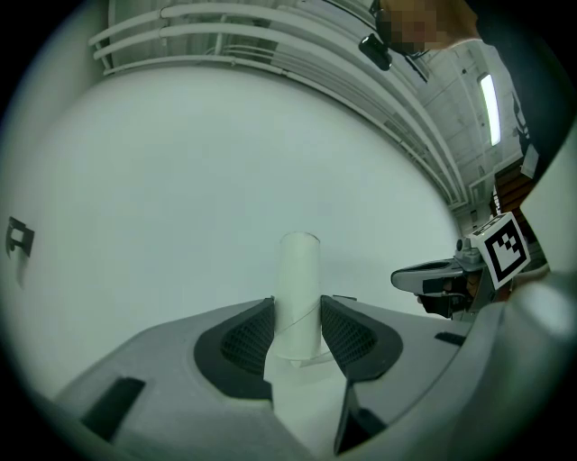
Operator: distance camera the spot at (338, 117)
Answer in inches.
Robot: Roughly 32 in from the viewpoint.
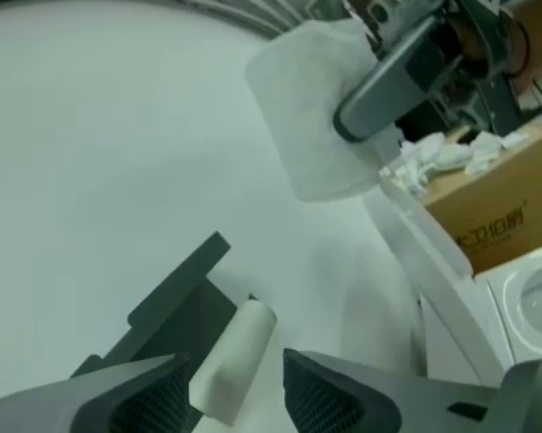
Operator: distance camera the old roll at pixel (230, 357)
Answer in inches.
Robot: Roughly 5 in from the viewpoint.
